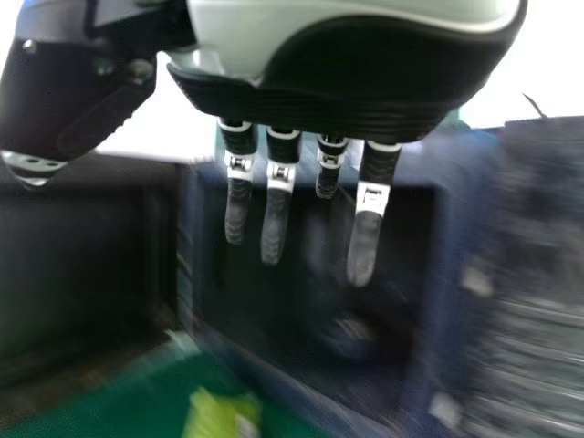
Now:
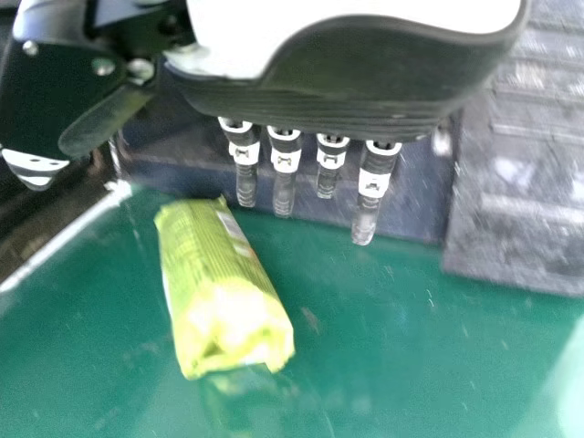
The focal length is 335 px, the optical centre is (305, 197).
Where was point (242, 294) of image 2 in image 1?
out of view
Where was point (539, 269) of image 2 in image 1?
out of view
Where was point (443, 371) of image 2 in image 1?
out of view
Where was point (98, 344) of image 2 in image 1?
out of view
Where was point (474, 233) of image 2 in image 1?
out of view
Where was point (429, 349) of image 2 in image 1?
out of view
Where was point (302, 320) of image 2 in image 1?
out of view
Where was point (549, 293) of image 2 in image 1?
out of view
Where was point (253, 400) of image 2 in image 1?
out of view
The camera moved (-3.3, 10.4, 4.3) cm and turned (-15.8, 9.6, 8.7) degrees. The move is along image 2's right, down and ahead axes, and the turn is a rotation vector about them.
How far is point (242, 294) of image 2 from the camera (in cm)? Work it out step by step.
Match in image 1: out of view, so can't triangulate
Depth by eye ≈ 15.1 cm
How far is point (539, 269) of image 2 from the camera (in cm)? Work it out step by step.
Match in image 1: out of view, so can't triangulate
Depth by eye ≈ 17.2 cm
